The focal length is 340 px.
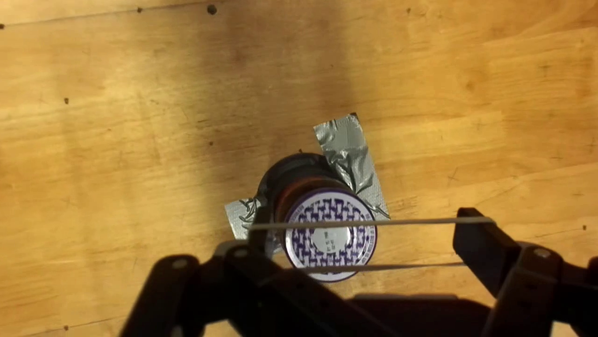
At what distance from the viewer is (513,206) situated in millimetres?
393

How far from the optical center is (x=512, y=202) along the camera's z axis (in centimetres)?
39.2

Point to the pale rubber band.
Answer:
[411,222]

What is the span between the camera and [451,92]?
1.227 ft

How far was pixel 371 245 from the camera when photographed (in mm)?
235

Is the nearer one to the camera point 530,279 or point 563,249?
point 530,279

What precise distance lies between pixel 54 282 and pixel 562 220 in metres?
0.56

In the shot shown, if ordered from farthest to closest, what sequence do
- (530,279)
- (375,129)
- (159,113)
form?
(375,129)
(159,113)
(530,279)

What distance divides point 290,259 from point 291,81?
7.67 inches

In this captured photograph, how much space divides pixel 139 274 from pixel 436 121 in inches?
13.89

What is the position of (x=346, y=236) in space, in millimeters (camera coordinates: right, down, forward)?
(31, 45, 234)

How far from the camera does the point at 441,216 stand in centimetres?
38.4

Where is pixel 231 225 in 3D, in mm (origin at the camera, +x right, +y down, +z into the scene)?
(-72, 57, 358)

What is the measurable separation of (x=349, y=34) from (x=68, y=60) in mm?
276

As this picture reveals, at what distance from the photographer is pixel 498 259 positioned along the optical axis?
0.414 ft

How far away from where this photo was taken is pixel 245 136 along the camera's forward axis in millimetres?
353

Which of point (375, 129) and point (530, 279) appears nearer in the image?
point (530, 279)

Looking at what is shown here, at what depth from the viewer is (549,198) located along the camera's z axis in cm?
39.7
